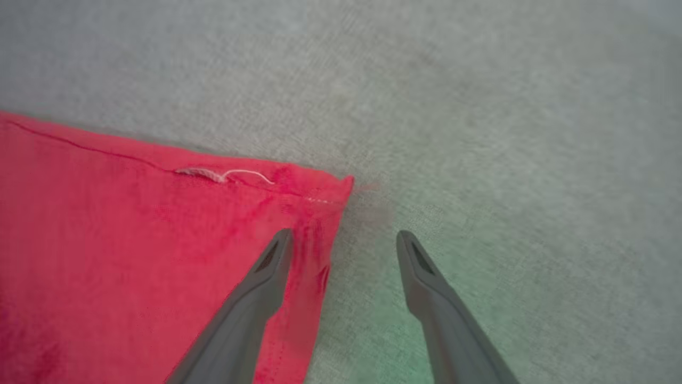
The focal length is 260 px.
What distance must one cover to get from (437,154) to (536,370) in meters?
0.111

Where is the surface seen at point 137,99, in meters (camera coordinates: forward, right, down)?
(0.129, -0.100, -0.045)

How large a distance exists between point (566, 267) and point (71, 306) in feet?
0.775

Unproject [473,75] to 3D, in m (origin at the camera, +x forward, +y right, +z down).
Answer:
(0.136, 0.070, -0.060)

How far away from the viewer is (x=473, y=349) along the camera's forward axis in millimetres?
60

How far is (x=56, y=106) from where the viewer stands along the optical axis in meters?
0.128

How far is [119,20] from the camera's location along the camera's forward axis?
135 millimetres

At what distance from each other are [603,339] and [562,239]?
0.053m

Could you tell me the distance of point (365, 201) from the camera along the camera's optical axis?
12.4cm

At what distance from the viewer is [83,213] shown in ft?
0.396

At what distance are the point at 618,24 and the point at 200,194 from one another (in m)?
0.256

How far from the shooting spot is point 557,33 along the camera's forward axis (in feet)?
0.470

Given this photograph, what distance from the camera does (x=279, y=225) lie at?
119 millimetres

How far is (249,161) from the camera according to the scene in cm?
12.2

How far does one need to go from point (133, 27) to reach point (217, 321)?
158mm

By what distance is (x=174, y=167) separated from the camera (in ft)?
0.398

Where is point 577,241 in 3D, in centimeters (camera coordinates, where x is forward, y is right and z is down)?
(12.5, 11.7, 2.5)

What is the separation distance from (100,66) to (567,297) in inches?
10.25
